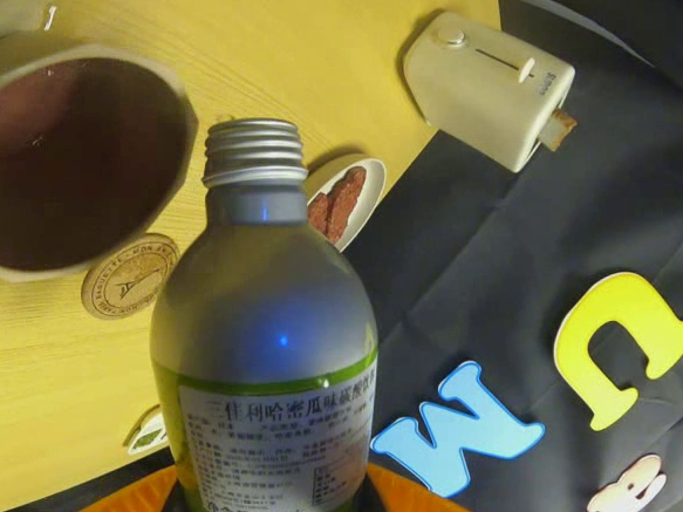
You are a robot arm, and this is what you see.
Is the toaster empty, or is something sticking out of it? Something is sticking out
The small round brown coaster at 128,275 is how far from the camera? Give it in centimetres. 30.2 cm
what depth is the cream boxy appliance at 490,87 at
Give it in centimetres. 33.0 cm
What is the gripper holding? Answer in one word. Bottle
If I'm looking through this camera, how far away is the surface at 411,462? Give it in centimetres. 73.8 cm
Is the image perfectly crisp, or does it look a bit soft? A bit soft
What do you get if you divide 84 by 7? Dividing 84 by 7 gives 12.
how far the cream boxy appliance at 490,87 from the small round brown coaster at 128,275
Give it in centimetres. 40.3 cm
